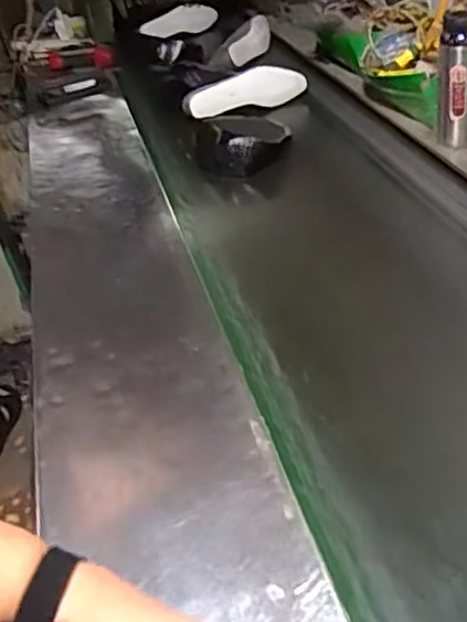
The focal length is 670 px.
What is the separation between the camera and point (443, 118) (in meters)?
1.189

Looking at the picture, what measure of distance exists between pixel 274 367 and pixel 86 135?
2.811 feet

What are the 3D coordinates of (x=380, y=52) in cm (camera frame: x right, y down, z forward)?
(32.1, -56.9, 141.0)

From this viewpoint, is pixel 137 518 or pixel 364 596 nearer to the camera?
pixel 364 596

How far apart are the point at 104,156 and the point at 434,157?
652 mm

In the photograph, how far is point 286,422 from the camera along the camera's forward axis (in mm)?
735

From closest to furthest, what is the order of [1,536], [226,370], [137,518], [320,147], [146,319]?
[1,536]
[137,518]
[226,370]
[146,319]
[320,147]

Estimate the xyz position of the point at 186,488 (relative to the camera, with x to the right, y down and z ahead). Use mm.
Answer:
(-42, 162, 652)

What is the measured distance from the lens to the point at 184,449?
69.3 cm

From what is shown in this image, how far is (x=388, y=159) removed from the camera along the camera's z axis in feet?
4.109

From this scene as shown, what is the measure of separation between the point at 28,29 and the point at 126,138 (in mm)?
970

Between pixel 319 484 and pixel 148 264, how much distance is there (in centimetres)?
47.3

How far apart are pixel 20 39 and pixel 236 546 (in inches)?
77.49

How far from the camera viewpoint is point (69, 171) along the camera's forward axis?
1.313m

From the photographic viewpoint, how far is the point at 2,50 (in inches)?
84.68

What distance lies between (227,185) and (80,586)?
0.920 m

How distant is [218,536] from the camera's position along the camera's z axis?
606mm

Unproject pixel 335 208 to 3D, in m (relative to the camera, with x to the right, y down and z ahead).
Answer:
(0.196, -0.198, 1.275)

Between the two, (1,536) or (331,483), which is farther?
(331,483)

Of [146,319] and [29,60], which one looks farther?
[29,60]

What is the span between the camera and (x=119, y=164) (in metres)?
1.295

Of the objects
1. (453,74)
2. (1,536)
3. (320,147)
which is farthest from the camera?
(320,147)

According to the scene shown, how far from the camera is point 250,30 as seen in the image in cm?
184.2
